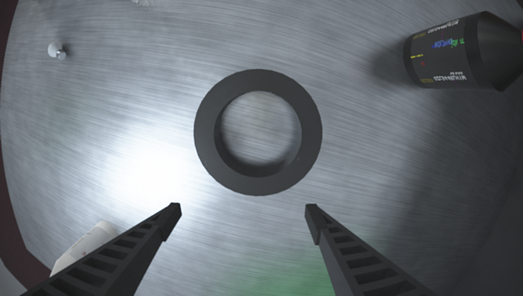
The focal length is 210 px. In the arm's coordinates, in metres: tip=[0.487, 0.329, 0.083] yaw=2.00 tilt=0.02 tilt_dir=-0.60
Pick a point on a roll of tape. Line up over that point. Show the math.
Roll of tape: pixel (239, 173)
Going straight down, the gripper lands at: (250, 160)
Offset right in the image: about -0.009 m
Offset up in the image: about -0.006 m
Image right, in the arm's axes = (cos(yaw), sin(yaw)) = (cos(2.00), sin(2.00)) = (-0.416, 0.909)
Image up, in the arm's axes = (-sin(yaw), cos(yaw)) = (-0.909, -0.416)
Move = offset right * image right + offset up * image up = -0.009 * (-0.416, 0.909) + (-0.006) * (-0.909, -0.416) = (0.009, -0.006) m
Goal = tip + move = (0.487, 0.329) + (0.009, -0.006) = (0.496, 0.323) m
Distance to move = sqrt(0.009^2 + (-0.006)^2) = 0.011 m
Lined up already (within 0.02 m)? 0.011 < 0.02, so yes
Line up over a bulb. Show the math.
Bulb: pixel (56, 50)
Going straight down, the gripper lands at: (250, 160)
Offset right in the image: about -0.253 m
Offset up in the image: about 0.144 m
Image right, in the arm's axes = (cos(yaw), sin(yaw)) = (cos(2.00), sin(2.00)) = (-0.416, 0.909)
Image up, in the arm's axes = (-sin(yaw), cos(yaw)) = (-0.909, -0.416)
Move = offset right * image right + offset up * image up = -0.253 * (-0.416, 0.909) + 0.144 * (-0.909, -0.416) = (-0.026, -0.290) m
Goal = tip + move = (0.487, 0.329) + (-0.026, -0.290) = (0.461, 0.039) m
Distance to move = sqrt((-0.026)^2 + (-0.290)^2) = 0.291 m
Lined up already (within 0.02 m)? 0.291 >= 0.02, so no
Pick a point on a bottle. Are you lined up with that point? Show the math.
Bottle: pixel (466, 55)
Going straight down, the gripper lands at: (250, 160)
Offset right in the image: about 0.167 m
Offset up in the image: about 0.107 m
Image right, in the arm's axes = (cos(yaw), sin(yaw)) = (cos(2.00), sin(2.00)) = (-0.416, 0.909)
Image up, in the arm's axes = (-sin(yaw), cos(yaw)) = (-0.909, -0.416)
Move = offset right * image right + offset up * image up = 0.167 * (-0.416, 0.909) + 0.107 * (-0.909, -0.416) = (-0.167, 0.107) m
Goal = tip + move = (0.487, 0.329) + (-0.167, 0.107) = (0.320, 0.436) m
Distance to move = sqrt((-0.167)^2 + 0.107^2) = 0.198 m
Lined up (within 0.02 m)? 0.198 >= 0.02, so no
